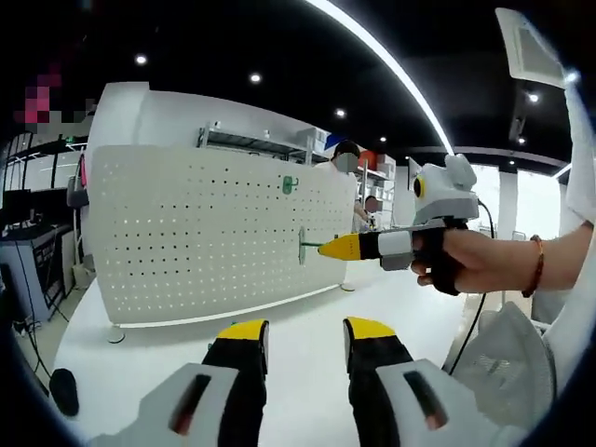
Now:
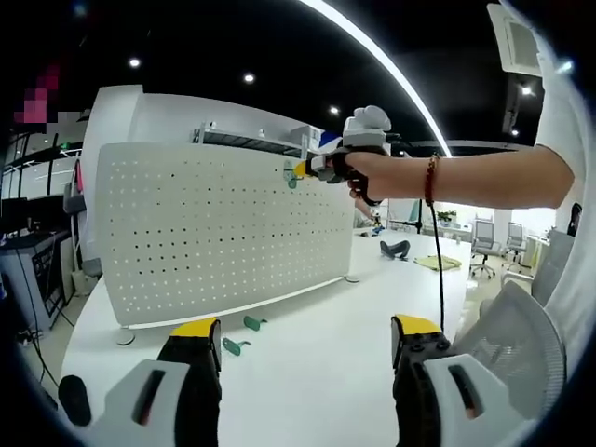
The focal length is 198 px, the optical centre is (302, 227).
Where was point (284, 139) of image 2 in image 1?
[289, 140]
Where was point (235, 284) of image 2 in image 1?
[235, 288]
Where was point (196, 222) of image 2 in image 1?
[196, 226]
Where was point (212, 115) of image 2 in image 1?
[218, 114]
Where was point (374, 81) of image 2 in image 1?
[382, 85]
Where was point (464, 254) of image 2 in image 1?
hidden
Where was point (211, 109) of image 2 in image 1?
[217, 108]
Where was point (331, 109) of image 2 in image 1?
[338, 112]
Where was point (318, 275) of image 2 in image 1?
[317, 281]
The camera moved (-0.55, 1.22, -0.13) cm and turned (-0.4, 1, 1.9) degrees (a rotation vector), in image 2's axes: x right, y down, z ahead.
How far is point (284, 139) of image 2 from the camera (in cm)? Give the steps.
Same point in image 1: (289, 140)
Lens distortion: too large to triangulate
Estimated depth ≈ 325.4 cm
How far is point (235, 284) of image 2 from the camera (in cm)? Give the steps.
Same point in image 1: (235, 288)
Lens distortion: too large to triangulate
Estimated depth ≈ 41.7 cm
